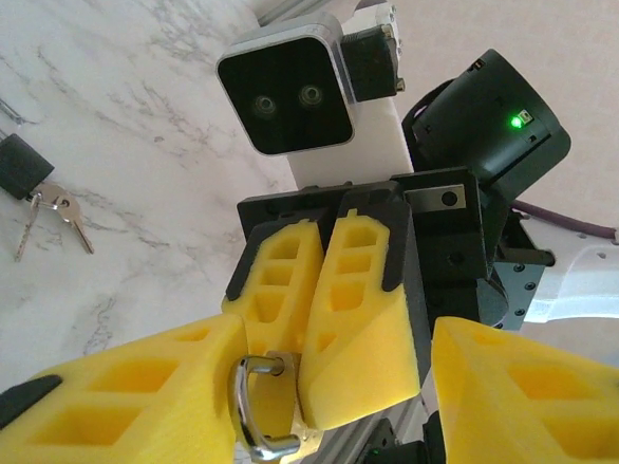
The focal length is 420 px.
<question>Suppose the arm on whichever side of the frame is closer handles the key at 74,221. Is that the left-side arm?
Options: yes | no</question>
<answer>yes</answer>
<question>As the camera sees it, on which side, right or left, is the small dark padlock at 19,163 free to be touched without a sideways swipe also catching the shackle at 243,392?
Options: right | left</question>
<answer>left</answer>
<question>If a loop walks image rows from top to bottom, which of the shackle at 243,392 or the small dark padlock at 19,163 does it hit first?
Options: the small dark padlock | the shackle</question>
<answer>the small dark padlock</answer>
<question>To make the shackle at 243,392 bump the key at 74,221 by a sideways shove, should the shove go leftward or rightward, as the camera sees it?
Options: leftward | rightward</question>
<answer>leftward</answer>
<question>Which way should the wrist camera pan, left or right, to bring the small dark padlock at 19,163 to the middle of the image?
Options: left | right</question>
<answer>left</answer>
